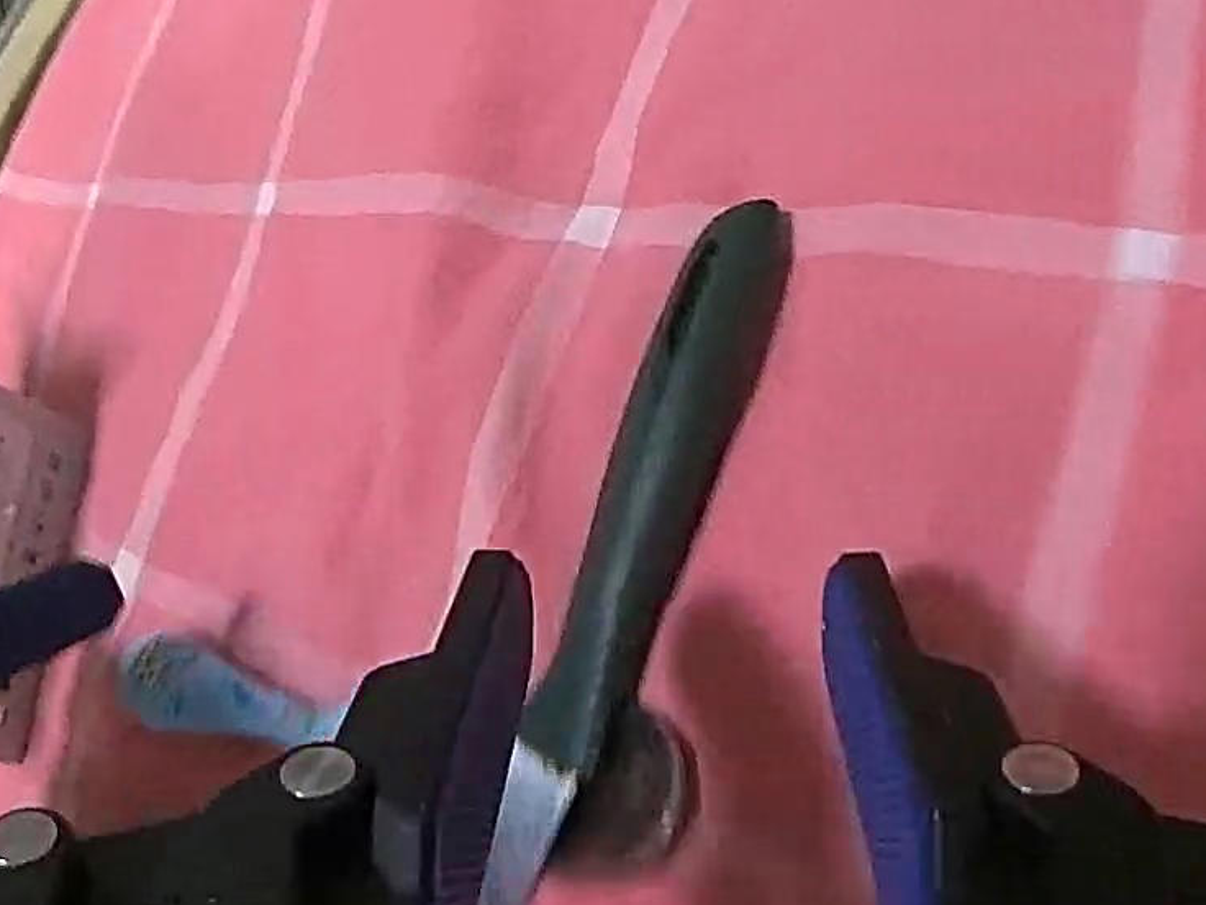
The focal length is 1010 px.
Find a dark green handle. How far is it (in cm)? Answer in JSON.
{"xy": [705, 356], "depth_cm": 16.1}
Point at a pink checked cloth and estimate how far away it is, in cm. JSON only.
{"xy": [1196, 45], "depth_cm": 14.8}
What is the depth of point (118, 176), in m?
0.292
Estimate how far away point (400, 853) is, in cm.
7.0
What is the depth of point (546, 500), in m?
0.173
